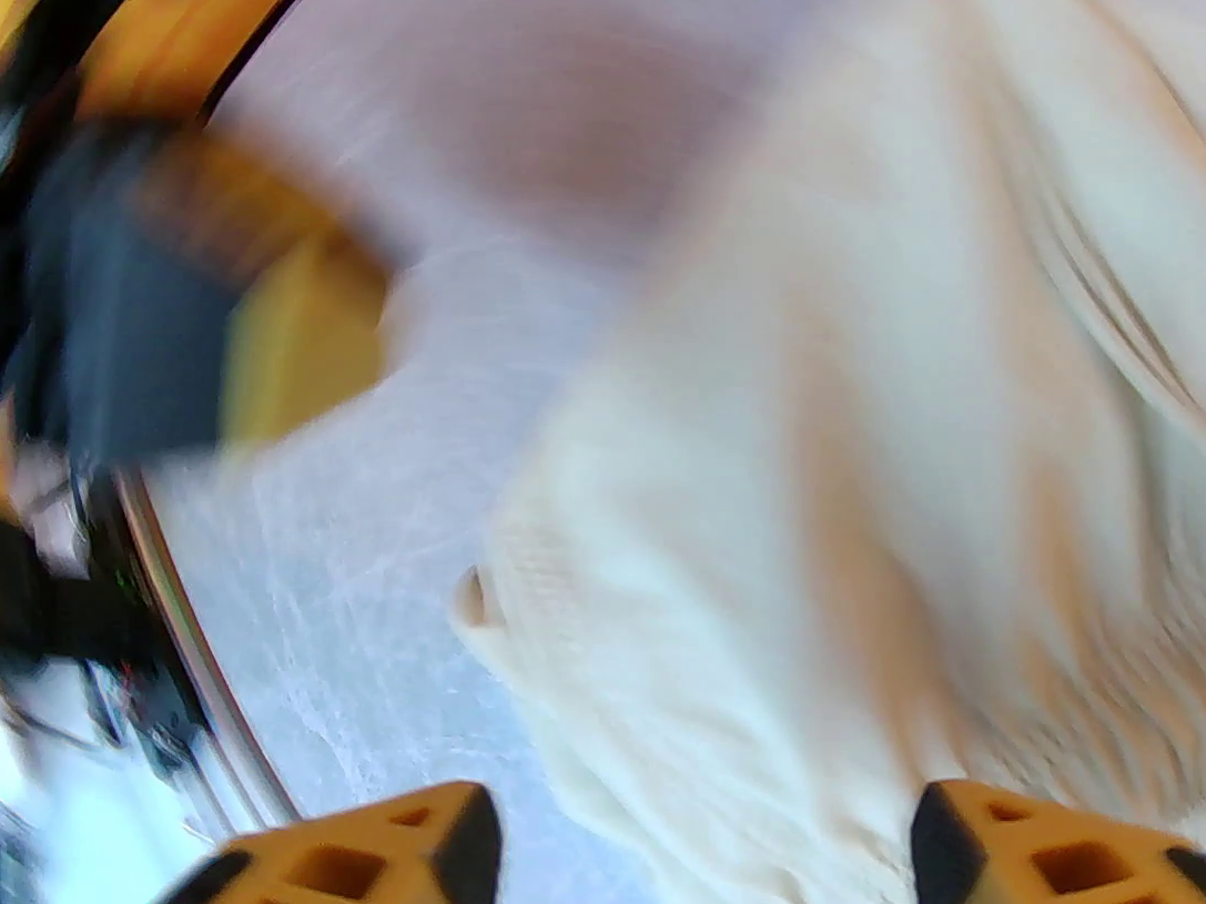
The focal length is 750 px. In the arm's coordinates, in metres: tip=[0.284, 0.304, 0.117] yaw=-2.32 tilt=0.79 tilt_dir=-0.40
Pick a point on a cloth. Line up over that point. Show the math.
Cloth: pixel (930, 582)
Where the gripper would land: (832, 700)
Offset right in the picture ~ 0.029 m
Offset up in the picture ~ 0.031 m
Picture right, in the arm's axes = (cos(yaw), sin(yaw)) = (cos(-2.32), sin(-2.32)) = (-0.681, -0.732)
Picture up, in the arm's axes = (-sin(yaw), cos(yaw)) = (0.732, -0.681)
Move = offset right * picture right + offset up * picture up = 0.029 * (-0.681, -0.732) + 0.031 * (0.732, -0.681) = (0.003, -0.042) m
New position = tip + move = (0.284, 0.304) + (0.003, -0.042) = (0.287, 0.262) m
Distance to move = sqrt(0.003**2 + (-0.042)**2) = 0.042 m
Lined up before moving (within 0.02 m)? 0.042 >= 0.02, so no
